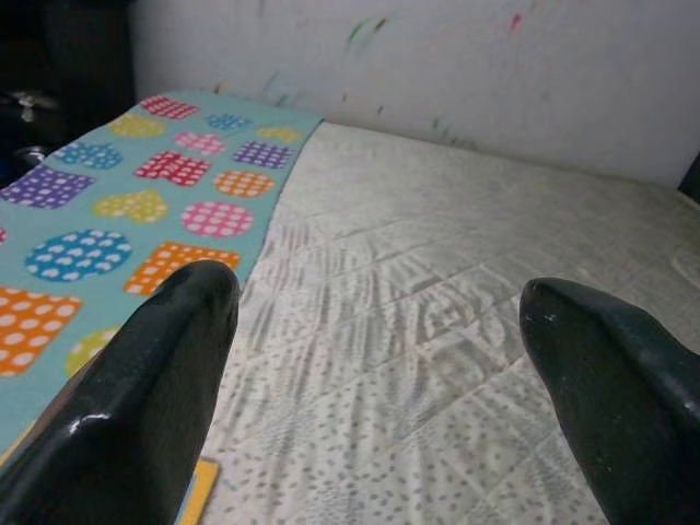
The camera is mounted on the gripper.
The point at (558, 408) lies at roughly 8.8 centimetres from the camera.
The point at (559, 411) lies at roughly 8.7 centimetres from the camera.
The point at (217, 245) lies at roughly 74.5 centimetres from the camera.
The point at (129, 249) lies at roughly 69.4 centimetres from the camera.
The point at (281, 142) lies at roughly 116.5 centimetres from the camera.
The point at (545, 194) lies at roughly 123.4 centimetres from the camera.
